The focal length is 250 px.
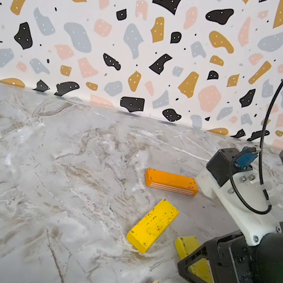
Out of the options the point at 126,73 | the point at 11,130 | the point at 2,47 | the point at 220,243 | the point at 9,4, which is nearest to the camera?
the point at 220,243

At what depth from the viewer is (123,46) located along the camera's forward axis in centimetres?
51.4

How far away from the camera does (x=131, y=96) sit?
0.58 metres

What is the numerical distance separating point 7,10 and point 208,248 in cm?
46.5

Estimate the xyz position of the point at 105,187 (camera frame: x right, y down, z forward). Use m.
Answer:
(-0.055, 0.065, 0.371)

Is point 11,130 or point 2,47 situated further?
point 2,47

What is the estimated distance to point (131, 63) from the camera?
53.6 cm

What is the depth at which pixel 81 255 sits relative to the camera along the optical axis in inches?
10.91

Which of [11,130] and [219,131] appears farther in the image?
[219,131]

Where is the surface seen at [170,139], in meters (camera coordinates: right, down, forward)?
(0.055, -0.001, 0.536)

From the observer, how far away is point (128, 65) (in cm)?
53.6

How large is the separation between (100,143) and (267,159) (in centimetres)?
40.2

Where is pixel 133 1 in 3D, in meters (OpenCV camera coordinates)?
(-0.018, -0.224, 0.474)

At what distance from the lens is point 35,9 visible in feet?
1.47

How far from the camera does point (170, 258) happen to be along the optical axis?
32.0 centimetres

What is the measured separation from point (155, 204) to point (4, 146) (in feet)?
0.78

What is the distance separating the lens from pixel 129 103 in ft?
1.92

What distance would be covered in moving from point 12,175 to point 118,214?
153 millimetres

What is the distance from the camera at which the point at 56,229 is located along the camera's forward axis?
0.29 metres

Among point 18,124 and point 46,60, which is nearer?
point 18,124

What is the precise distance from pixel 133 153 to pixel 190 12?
264 millimetres

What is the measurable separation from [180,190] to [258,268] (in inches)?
7.67

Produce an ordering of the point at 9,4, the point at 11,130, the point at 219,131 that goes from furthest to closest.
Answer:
the point at 219,131 → the point at 9,4 → the point at 11,130
